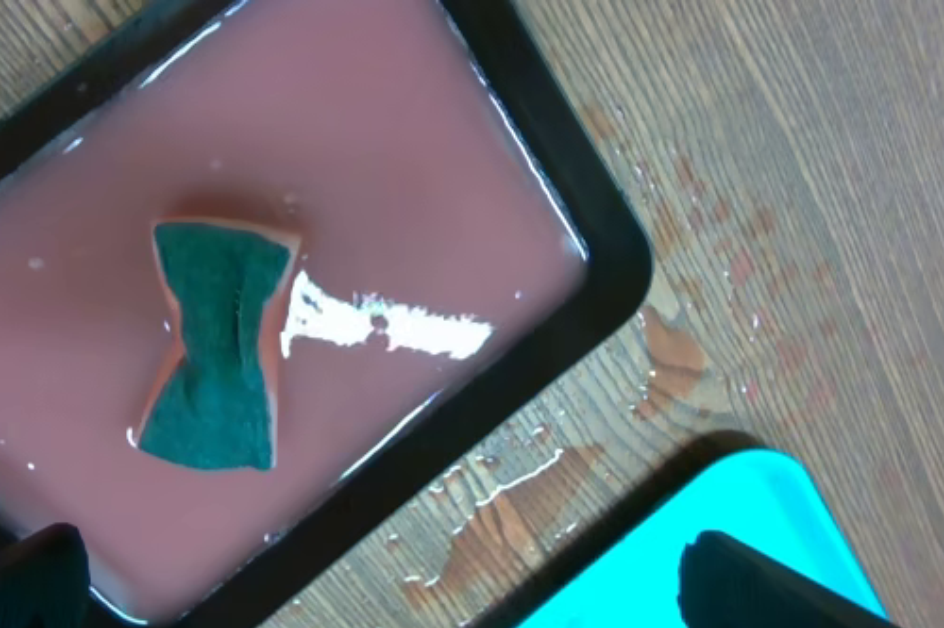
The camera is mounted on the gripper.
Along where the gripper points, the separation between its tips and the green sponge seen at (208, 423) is 0.12 m.
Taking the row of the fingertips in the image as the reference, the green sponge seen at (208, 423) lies above it.
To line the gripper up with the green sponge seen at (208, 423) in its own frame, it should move 0.06 m to the left and 0.05 m down.
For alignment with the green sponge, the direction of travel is left.
